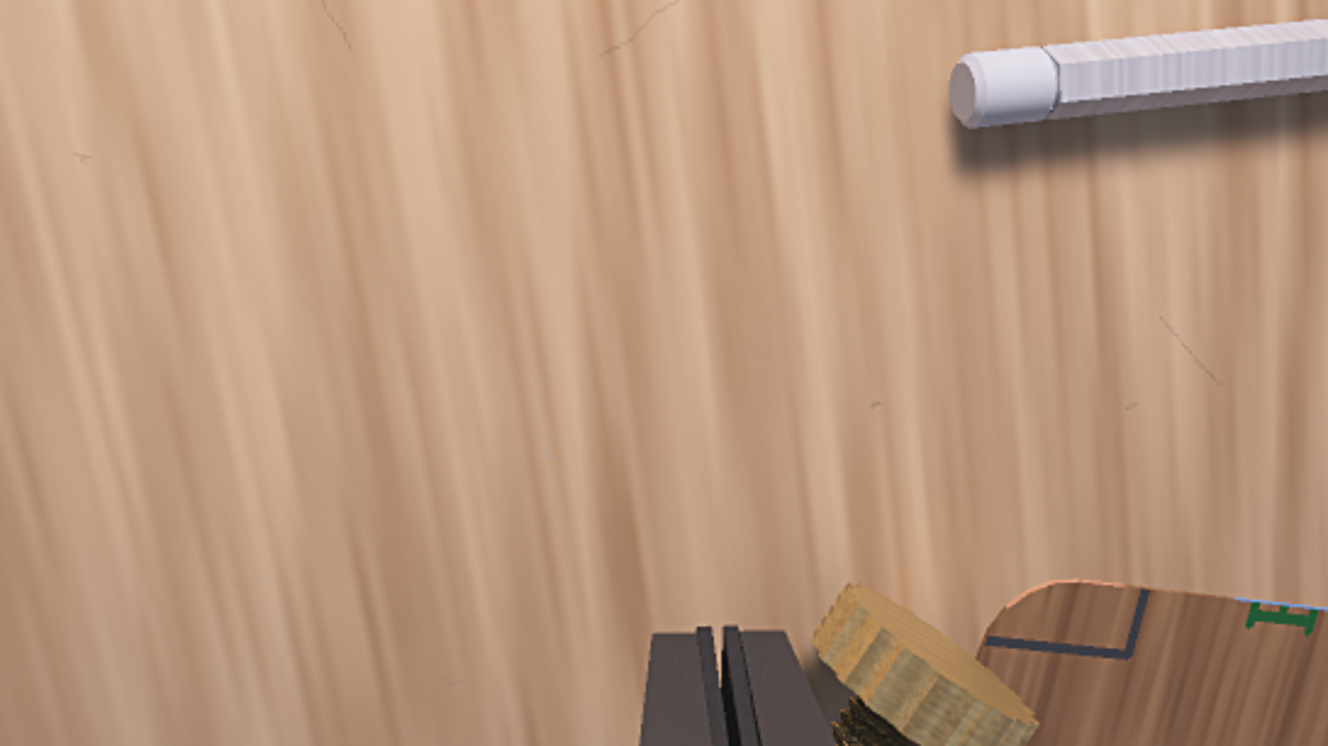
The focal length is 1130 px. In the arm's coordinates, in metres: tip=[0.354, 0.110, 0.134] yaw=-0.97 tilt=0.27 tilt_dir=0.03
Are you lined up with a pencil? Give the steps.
Pencil: pixel (1222, 64)
Going straight down, the gripper lands at: (635, 525)
Offset right in the image ≈ 0.076 m
Offset up in the image ≈ 0.059 m
Image right, in the arm's axes = (cos(yaw), sin(yaw)) = (cos(-0.97), sin(-0.97)) = (0.565, -0.825)
Image up, in the arm's axes = (-sin(yaw), cos(yaw)) = (0.825, 0.565)
Move = offset right · image right + offset up · image up = 0.076 · (0.565, -0.825) + 0.059 · (0.825, 0.565) = (0.092, -0.029) m
Target = tip + move = (0.354, 0.110) + (0.092, -0.029) = (0.446, 0.081) m
Distance to move = √(0.092² + (-0.029)²) = 0.096 m
Lined up (within 0.02 m)? 0.096 ≥ 0.02, so no
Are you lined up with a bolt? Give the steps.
Bolt: pixel (914, 698)
Going straight down, the gripper lands at: (635, 525)
Offset right in the image ≈ 0.029 m
Offset up in the image ≈ -0.015 m
Image right, in the arm's axes = (cos(yaw), sin(yaw)) = (cos(-0.97), sin(-0.97)) = (0.565, -0.825)
Image up, in the arm's axes = (-sin(yaw), cos(yaw)) = (0.825, 0.565)
Move = offset right · image right + offset up · image up = 0.029 · (0.565, -0.825) + (-0.015) · (0.825, 0.565) = (0.004, -0.032) m
Target = tip + move = (0.354, 0.110) + (0.004, -0.032) = (0.358, 0.078) m
Distance to move = √(0.004² + (-0.032)²) = 0.032 m
Lined up (within 0.02 m)? 0.032 ≥ 0.02, so no
